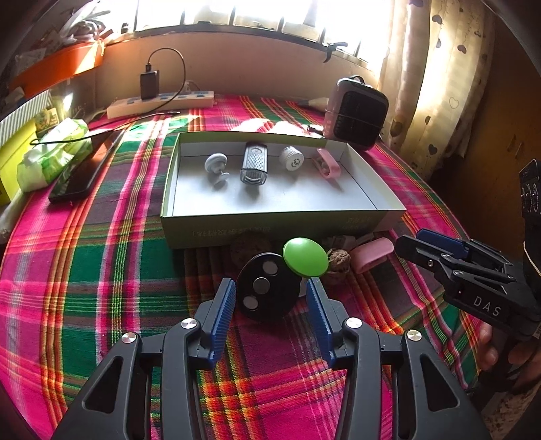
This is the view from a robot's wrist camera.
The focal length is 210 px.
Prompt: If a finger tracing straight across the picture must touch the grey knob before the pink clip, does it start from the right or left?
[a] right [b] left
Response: [b] left

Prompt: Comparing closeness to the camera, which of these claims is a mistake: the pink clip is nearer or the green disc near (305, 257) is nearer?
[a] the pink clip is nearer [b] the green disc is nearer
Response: [a] the pink clip is nearer

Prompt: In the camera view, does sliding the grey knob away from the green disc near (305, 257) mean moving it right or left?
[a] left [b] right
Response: [a] left

